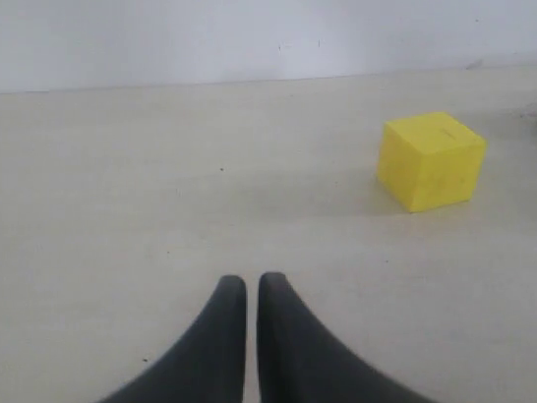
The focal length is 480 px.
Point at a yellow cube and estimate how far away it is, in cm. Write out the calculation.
Location: (432, 155)
Edges: (377, 171), (484, 151)
Size in pixels = √((484 − 377)² + (171 − 151)²) = 109 px
Physical size ≈ 9.1 cm
Depth = focal length × physical size ÷ size in pixels = 480 × 9.1 ÷ 109 = 40.1 cm
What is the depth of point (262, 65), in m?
0.676
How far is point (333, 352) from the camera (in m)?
0.078
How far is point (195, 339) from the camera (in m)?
0.084
